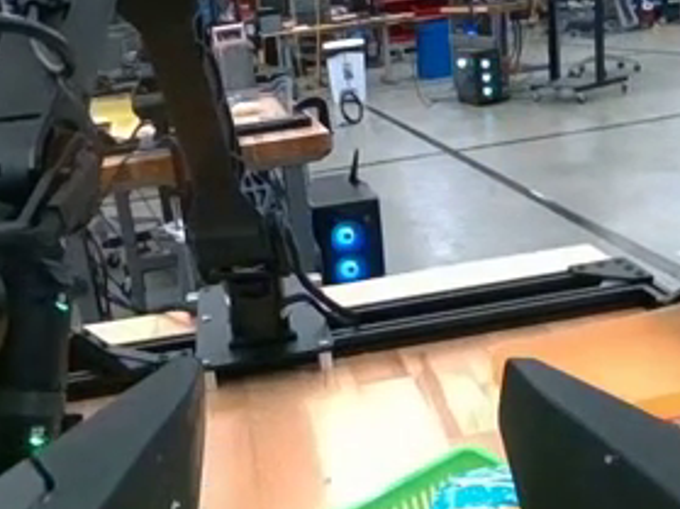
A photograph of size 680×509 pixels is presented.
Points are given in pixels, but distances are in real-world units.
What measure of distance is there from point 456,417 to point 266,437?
145mm

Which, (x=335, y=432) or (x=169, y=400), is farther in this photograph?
(x=335, y=432)

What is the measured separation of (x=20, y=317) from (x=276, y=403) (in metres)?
0.368

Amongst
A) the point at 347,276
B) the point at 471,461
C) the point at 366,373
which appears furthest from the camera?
the point at 347,276

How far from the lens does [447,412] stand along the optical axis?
61.4 cm

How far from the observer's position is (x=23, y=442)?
315 mm

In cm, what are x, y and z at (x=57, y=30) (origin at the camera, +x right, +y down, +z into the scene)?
(-13.5, -10.7, 36.9)

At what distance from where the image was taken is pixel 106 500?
2.59 inches

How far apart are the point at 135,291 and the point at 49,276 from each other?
8.448ft

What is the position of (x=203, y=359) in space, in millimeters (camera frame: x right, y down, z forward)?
(-124, 94, 707)

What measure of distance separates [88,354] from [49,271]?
0.398m

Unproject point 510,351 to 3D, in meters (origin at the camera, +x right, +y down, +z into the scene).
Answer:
(0.132, 0.076, 0.628)

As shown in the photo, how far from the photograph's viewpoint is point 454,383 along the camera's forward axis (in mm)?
655

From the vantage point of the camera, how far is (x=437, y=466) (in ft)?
1.477

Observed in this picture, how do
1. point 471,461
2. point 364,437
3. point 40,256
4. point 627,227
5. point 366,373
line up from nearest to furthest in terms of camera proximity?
point 40,256
point 471,461
point 364,437
point 366,373
point 627,227

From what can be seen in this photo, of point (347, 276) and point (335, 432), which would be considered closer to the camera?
point (335, 432)

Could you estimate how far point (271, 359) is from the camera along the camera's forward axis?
2.302 feet

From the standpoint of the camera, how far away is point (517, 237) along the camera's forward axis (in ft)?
10.989

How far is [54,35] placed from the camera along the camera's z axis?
1.176 ft

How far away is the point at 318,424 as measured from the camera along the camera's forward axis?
0.618m

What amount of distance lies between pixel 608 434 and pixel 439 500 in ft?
0.968

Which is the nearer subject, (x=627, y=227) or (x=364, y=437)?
(x=364, y=437)

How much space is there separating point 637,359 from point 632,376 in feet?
0.047
